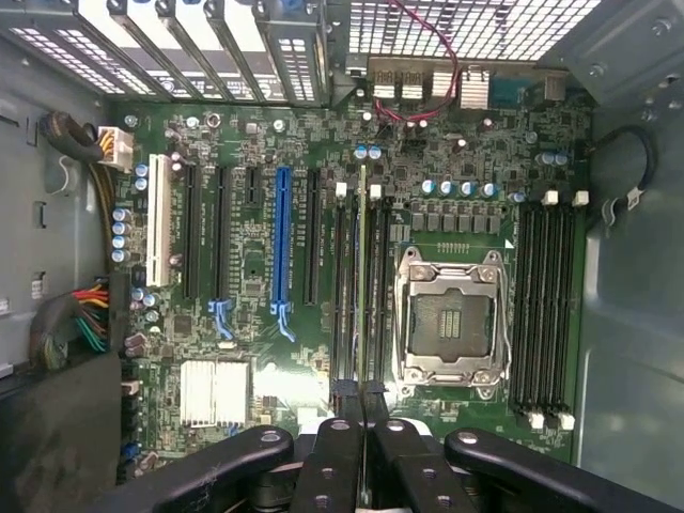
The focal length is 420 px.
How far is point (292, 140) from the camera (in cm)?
28.3
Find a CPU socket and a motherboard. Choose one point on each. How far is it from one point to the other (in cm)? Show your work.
CPU socket: at (450, 305), depth ≈ 28.5 cm
Motherboard: at (305, 250), depth ≈ 28.4 cm
Gap in the image plane ≈ 10.5 cm
Depth gap = 28.5 − 28.4 = 0.1 cm
Total distance = √(gap in the image plane² + depth gap²) = √(10.5² + 0.1²) = 10.5 cm
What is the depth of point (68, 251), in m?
0.25
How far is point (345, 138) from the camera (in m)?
0.28
